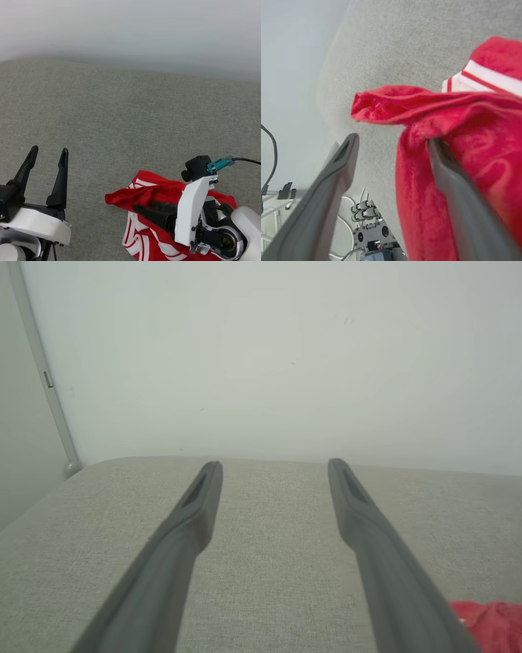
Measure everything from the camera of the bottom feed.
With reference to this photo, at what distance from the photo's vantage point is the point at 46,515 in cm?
37.8

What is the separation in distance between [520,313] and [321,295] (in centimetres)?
42.5

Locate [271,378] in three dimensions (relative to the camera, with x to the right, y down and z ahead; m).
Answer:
(0.024, -0.178, 0.597)

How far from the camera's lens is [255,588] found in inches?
10.51

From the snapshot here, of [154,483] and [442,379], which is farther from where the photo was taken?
[442,379]

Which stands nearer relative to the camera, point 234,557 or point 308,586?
point 308,586

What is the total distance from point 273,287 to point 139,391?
37.9 cm

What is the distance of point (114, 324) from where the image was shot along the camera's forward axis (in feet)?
1.89

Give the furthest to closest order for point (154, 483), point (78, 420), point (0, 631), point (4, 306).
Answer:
point (78, 420)
point (4, 306)
point (154, 483)
point (0, 631)

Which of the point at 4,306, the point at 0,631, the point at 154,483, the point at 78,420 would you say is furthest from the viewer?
the point at 78,420

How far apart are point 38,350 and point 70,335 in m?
0.08

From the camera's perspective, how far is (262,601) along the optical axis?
0.25 meters

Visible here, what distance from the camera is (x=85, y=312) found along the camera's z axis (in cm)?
56.9

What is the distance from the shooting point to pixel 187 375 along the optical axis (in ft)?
2.02

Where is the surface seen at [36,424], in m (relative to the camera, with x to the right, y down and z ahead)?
(-0.491, -0.071, 0.616)

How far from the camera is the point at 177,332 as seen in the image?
571 millimetres

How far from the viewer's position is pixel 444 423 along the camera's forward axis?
0.60m

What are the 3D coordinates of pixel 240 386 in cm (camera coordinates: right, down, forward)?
(-4.5, -16.2, 61.3)

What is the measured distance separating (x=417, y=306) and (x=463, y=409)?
0.879ft

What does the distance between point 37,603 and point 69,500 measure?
0.584ft

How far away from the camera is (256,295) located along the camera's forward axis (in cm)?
52.4

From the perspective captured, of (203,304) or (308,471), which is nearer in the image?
(308,471)

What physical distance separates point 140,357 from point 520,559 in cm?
74.2
